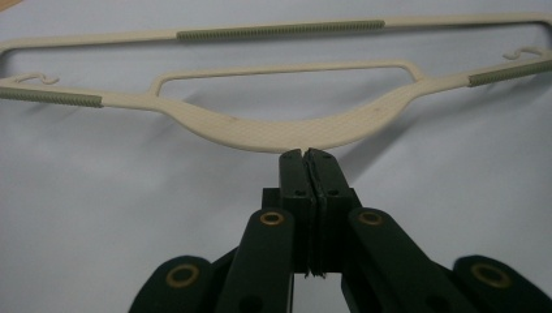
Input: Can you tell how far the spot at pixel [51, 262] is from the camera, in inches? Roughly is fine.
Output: about 6 in
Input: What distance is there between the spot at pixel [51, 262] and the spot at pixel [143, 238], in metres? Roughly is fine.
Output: about 0.05 m
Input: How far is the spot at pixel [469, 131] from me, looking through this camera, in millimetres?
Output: about 180 mm
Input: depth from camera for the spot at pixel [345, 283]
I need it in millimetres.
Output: about 74 mm
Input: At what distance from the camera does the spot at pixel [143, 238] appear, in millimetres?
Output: about 156 mm
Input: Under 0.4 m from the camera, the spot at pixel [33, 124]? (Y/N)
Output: Y
